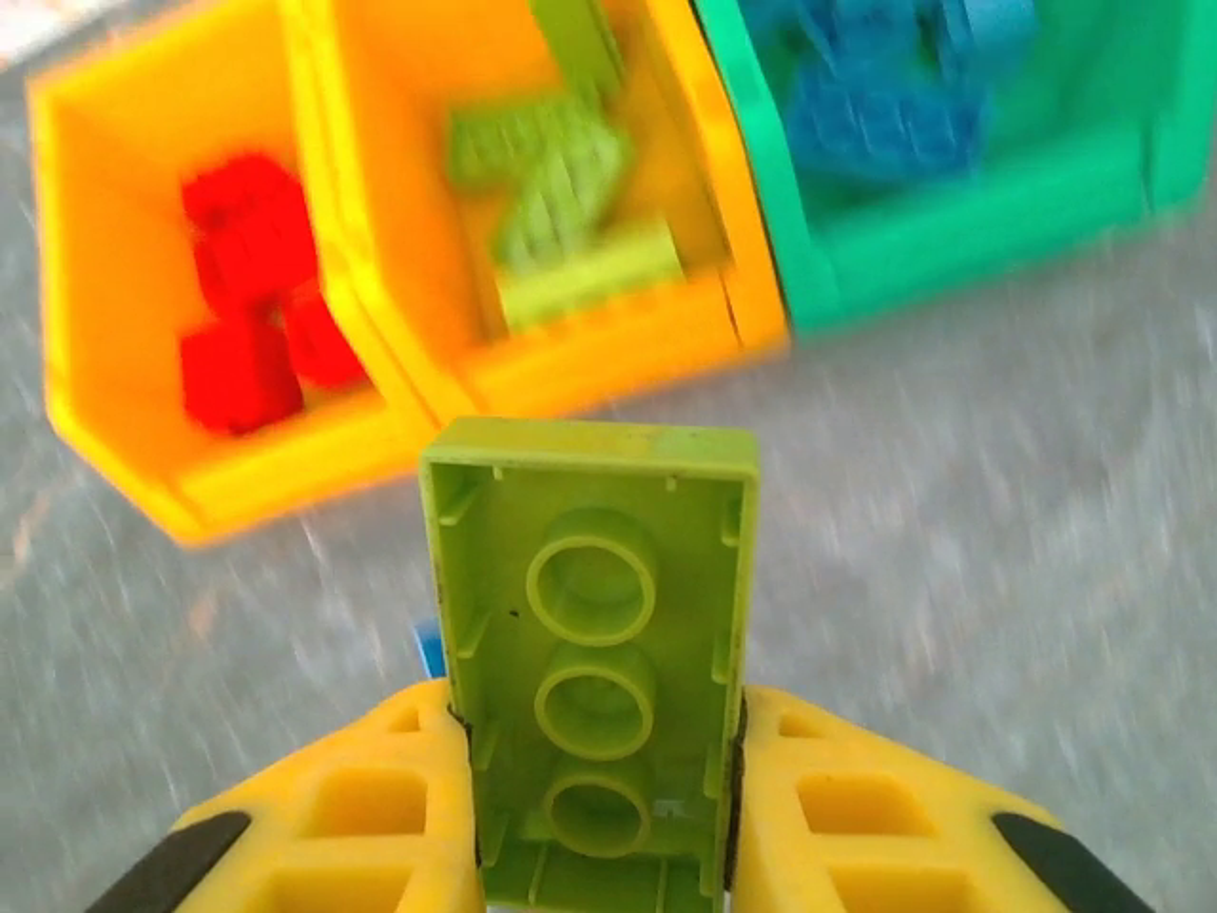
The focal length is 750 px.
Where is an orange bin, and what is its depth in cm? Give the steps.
Location: (210, 86)
Edge pixels: (112, 50), (275, 515)
Span in the image = sqrt((275 - 112)^2 + (515 - 50)^2) = 493 px
Real span ≈ 18.4 cm
Distance = focal length * real span / span in the image = 750 * 18.4 / 493 = 28.0 cm
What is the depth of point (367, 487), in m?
0.302
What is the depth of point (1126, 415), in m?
0.234
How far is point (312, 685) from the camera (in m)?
0.293
